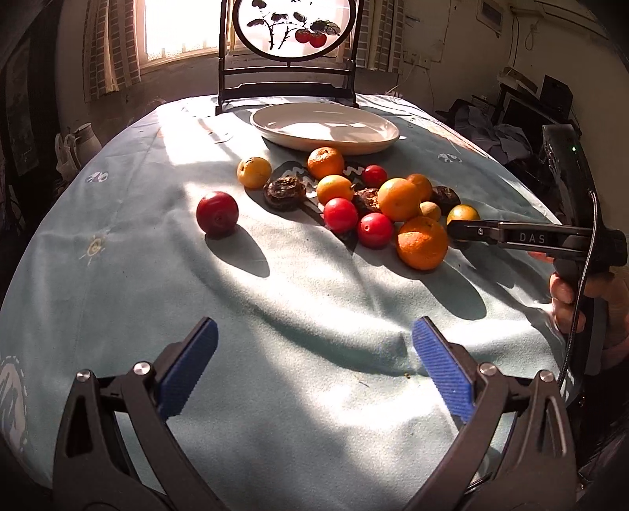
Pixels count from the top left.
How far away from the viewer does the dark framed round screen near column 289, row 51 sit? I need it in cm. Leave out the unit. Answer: 46.0
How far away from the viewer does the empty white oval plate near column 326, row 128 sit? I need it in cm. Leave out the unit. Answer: 41.2
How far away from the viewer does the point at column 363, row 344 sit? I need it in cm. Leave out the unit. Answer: 13.9
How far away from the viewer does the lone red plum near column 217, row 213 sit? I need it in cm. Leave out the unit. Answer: 19.0
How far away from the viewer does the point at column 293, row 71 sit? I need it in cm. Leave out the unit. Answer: 49.8
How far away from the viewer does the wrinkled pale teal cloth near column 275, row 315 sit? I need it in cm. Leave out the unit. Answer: 15.1
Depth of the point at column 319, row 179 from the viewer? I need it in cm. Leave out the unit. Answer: 28.3
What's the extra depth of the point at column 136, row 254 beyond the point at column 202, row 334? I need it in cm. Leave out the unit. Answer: 8.7
